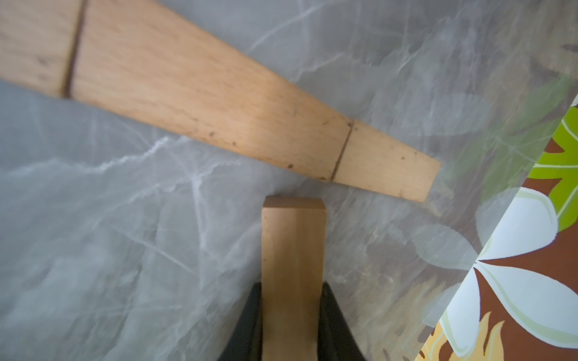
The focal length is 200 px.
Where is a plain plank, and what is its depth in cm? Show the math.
Pixel: (292, 217)
Endpoints: (261, 278), (322, 279)
Size in pixels = √((322 − 261)² + (279 − 278)²) = 61 px
Actual size ≈ 2.5 cm
Distance from the camera = focal length × actual size ÷ size in pixels = 200 × 2.5 ÷ 61 = 8.2 cm
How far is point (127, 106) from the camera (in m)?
0.046
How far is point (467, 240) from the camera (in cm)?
22.1
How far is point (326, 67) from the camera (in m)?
0.081
